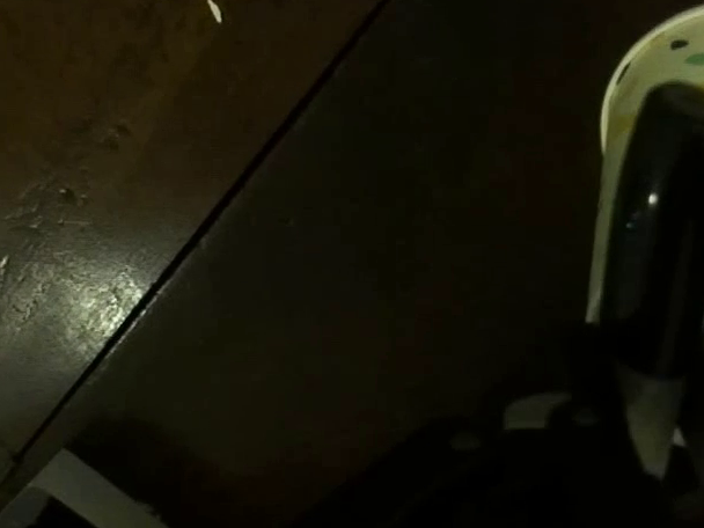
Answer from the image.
Q: Does the camera see the pen seen at (674,213) from a shorter distance than the spot at (193,93)? Reply YES or NO.
A: YES
Q: Kindly provide the distance between the spot at (562,43) and the spot at (65,329). Measure in centimetres. A rough figure will do.
A: About 30cm
Q: Say which is more distant from the camera: the spot at (65,329) or the spot at (358,190).
A: The spot at (65,329)
Q: The spot at (116,215) is less than 22cm from camera, true? Reply YES or NO.
A: NO
Q: Of the spot at (57,2) and the spot at (562,43), which sits deeper in the scene?
A: The spot at (57,2)
Q: I want to know how far the spot at (143,507) is from the camera. Measure in centimetres. A rough figure will do.
A: About 51cm
